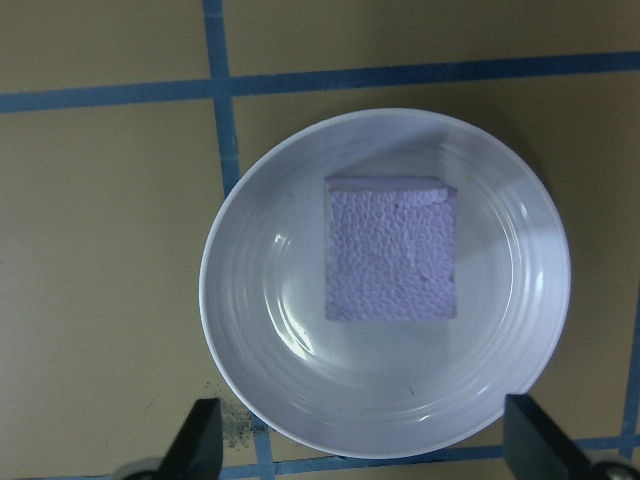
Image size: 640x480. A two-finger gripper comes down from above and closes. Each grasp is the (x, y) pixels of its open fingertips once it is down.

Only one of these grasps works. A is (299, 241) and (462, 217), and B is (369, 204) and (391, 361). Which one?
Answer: A

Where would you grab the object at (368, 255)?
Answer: [[301, 239], [460, 237]]

